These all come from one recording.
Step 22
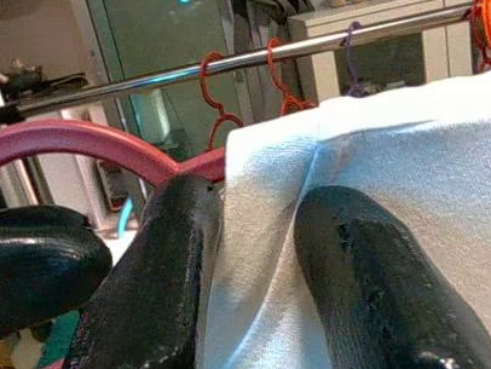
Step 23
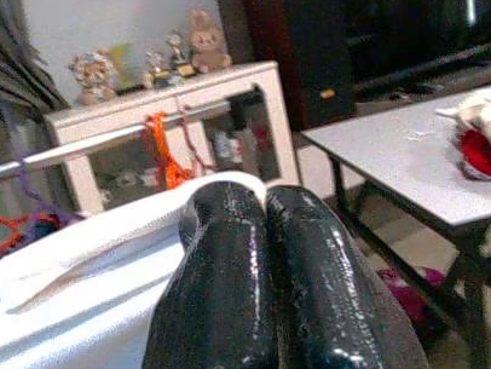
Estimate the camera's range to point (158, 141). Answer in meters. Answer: The camera is 0.626 m from point (158, 141).
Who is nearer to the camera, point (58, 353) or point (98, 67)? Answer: Point (58, 353) is in front.
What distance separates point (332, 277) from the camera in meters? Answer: 0.066 m, roughly.
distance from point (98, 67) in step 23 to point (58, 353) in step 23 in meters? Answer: Estimated: 1.341 m.
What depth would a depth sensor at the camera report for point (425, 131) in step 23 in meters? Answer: It's roughly 0.983 m from the lens.
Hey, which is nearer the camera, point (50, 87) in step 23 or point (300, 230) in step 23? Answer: Point (300, 230) in step 23.
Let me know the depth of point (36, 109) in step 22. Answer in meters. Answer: Depth: 0.727 m.
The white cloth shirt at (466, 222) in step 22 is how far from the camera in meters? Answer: Approximately 0.101 m.
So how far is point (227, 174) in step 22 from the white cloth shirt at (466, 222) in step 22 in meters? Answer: ~0.050 m
